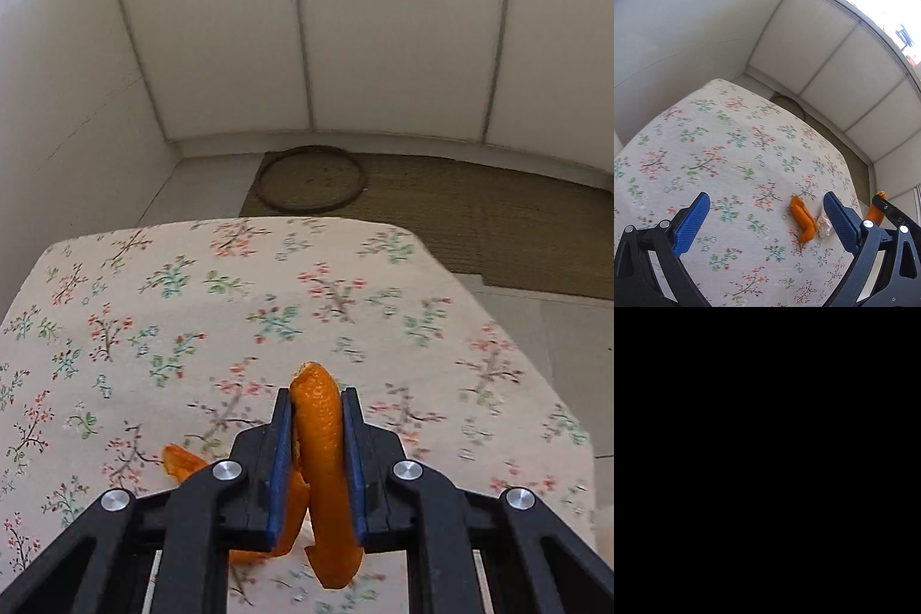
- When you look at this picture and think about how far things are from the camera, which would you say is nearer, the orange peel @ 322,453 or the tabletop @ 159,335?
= orange peel
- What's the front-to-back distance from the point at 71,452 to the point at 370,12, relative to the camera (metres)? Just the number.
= 0.288
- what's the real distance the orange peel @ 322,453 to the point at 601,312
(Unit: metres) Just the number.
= 0.717
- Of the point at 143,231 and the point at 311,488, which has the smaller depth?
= point at 311,488
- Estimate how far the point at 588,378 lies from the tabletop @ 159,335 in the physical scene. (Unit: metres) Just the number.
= 0.633
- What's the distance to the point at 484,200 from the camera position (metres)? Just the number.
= 0.727
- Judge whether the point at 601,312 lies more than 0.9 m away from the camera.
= nope
